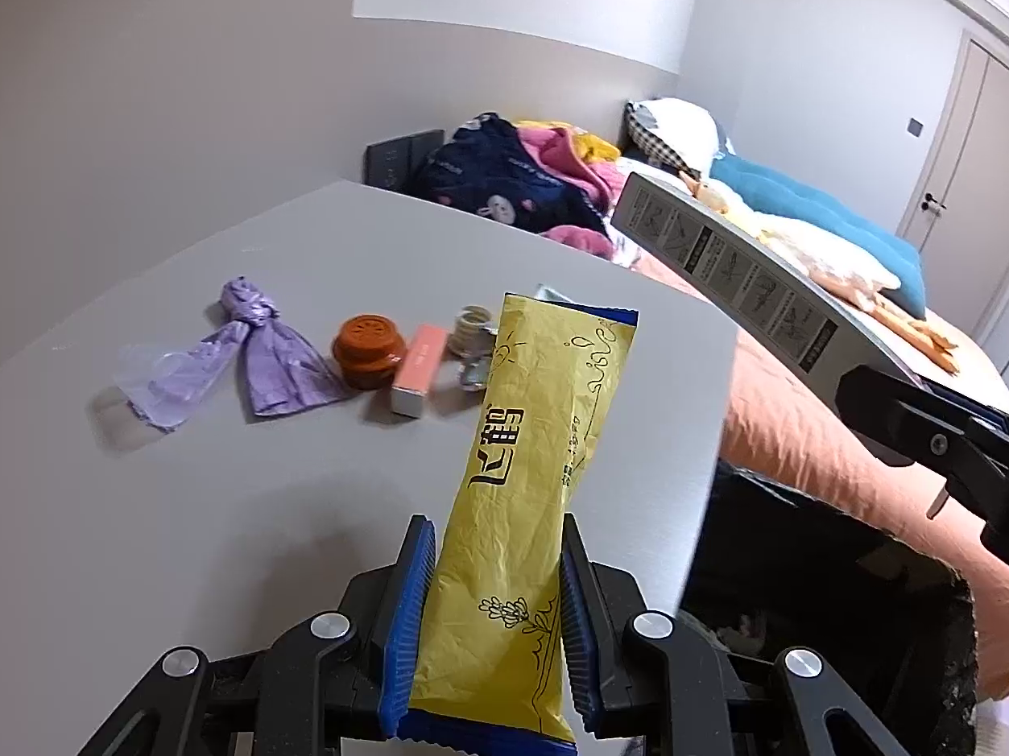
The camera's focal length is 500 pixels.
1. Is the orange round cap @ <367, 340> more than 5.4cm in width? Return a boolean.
false
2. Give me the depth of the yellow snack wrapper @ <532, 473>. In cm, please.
11.7cm
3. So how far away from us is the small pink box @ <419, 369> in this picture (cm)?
28.8cm
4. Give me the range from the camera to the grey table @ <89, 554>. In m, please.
0.182m
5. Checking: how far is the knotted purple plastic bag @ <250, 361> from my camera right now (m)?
0.287m
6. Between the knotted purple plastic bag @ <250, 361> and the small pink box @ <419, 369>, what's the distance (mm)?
111mm
